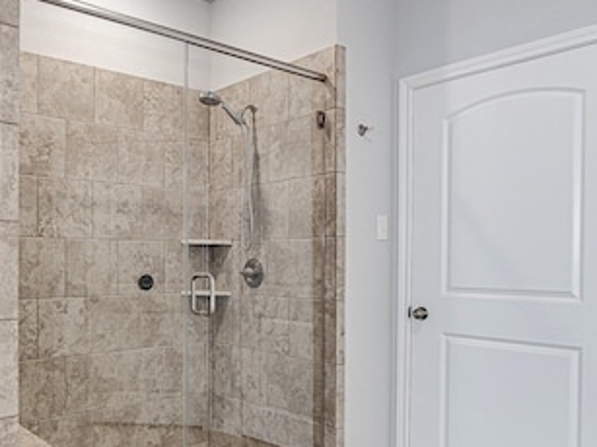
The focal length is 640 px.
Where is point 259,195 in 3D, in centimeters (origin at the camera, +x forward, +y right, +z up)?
(307, -19, 13)

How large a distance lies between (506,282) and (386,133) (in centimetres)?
92

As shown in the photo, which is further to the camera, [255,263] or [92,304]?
[255,263]

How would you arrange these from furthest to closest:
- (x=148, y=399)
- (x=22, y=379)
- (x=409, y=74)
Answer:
(x=409, y=74), (x=148, y=399), (x=22, y=379)

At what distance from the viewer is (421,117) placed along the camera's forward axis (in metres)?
3.20

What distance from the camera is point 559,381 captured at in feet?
8.90

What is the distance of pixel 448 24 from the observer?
124 inches

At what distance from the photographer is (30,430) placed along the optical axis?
2.38 meters

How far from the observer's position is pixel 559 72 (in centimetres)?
279

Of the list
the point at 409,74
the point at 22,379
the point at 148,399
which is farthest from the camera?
the point at 409,74

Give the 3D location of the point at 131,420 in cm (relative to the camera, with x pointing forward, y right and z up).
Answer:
(271, -74, -88)

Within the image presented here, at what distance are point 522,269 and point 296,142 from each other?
3.71 ft

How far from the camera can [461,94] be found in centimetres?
305

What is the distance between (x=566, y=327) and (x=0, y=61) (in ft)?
7.52

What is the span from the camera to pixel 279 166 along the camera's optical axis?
3107mm

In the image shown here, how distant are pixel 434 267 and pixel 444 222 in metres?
0.21

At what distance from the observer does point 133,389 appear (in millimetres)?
2695

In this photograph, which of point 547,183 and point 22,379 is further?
point 547,183

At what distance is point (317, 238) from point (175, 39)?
1.10 metres

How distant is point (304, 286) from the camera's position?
308 centimetres

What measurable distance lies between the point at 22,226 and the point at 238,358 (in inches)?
46.9

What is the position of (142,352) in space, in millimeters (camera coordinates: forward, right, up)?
(2703, -681, -566)

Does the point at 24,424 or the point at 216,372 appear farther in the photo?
the point at 216,372
